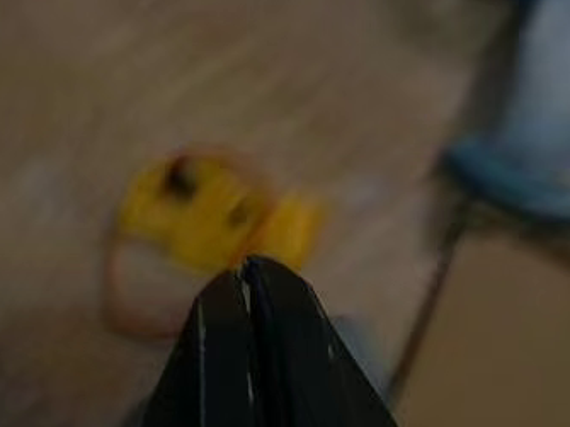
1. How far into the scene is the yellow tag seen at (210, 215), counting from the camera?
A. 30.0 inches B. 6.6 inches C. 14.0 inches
B
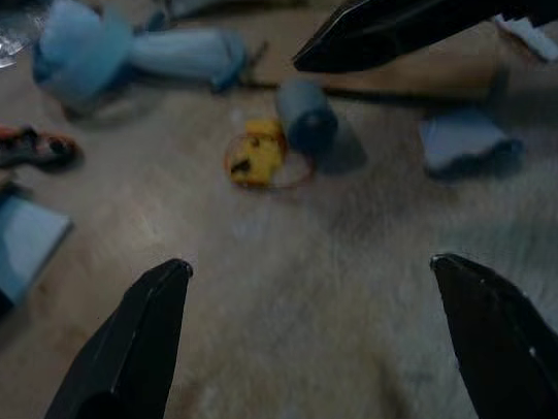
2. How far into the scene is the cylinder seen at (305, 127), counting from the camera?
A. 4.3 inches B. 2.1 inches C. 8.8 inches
C
